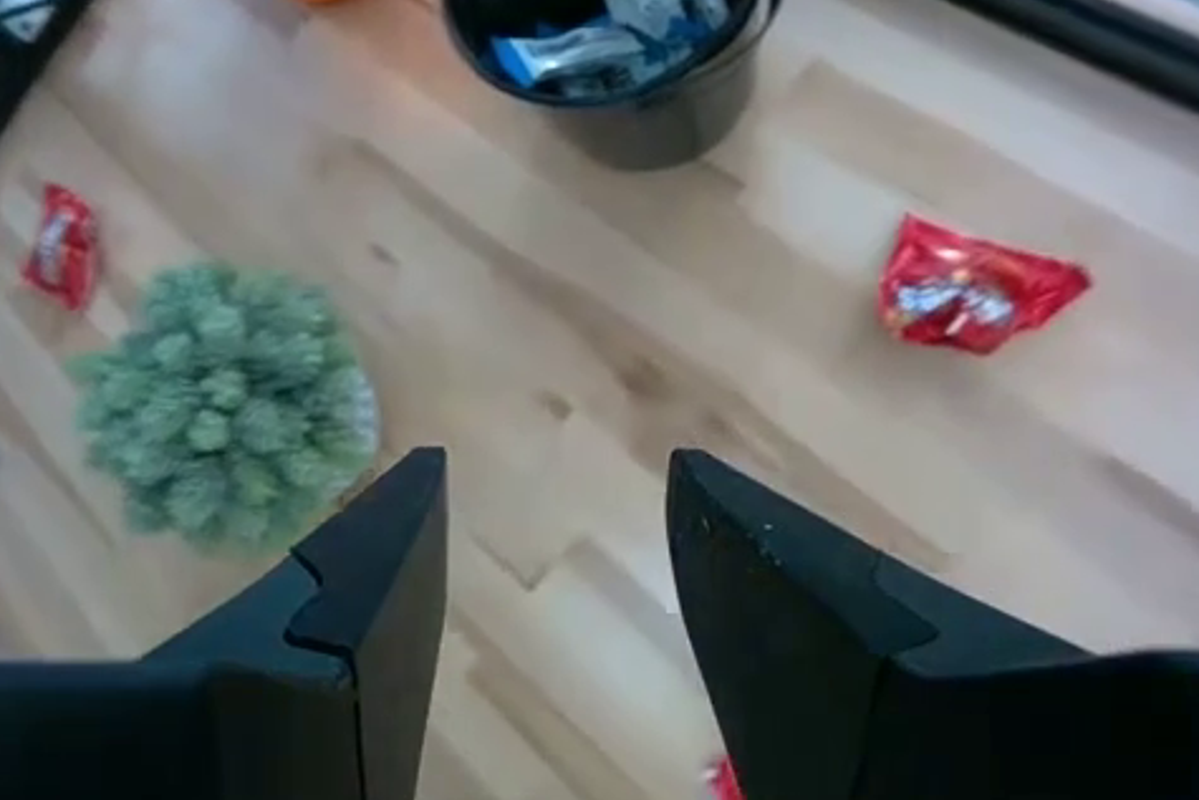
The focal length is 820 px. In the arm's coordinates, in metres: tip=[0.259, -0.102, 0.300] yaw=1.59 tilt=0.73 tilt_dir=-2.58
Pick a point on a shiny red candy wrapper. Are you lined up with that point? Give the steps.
Shiny red candy wrapper: at (973, 288)
Going straight down, the gripper lands at: (802, 545)
Error right in the picture ≈ 0.081 m
Error up in the picture ≈ 0.107 m
Picture right, in the arm's axes = (cos(yaw), sin(yaw)) = (cos(1.59), sin(1.59)) = (-0.019, 1.000)
Picture up, in the arm's axes = (-sin(yaw), cos(yaw)) = (-1.000, -0.019)
Move = error right * picture right + error up * picture up = 0.081 * (-0.019, 1.000) + 0.107 * (-1.000, -0.019) = (-0.109, 0.079) m
Goal = tip + move = (0.259, -0.102) + (-0.109, 0.079) = (0.150, -0.023) m
Distance to move = sqrt((-0.109)^2 + 0.079^2) = 0.135 m
Lined up (within 0.02 m)? 0.135 >= 0.02, so no
